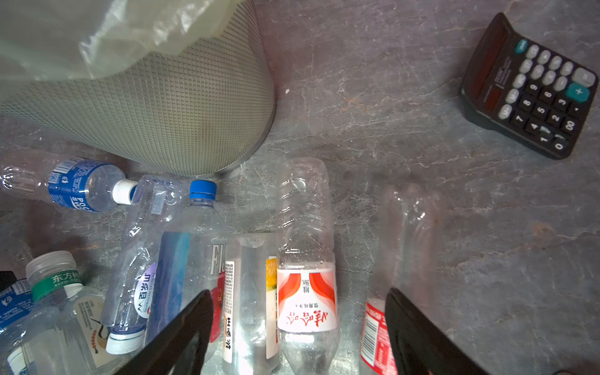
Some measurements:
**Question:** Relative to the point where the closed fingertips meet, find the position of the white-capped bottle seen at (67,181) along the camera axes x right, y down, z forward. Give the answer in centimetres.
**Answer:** -27.9, -5.3, 16.1

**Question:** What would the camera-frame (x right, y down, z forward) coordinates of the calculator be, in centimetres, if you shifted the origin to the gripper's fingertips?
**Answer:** 27.2, -15.1, 15.2

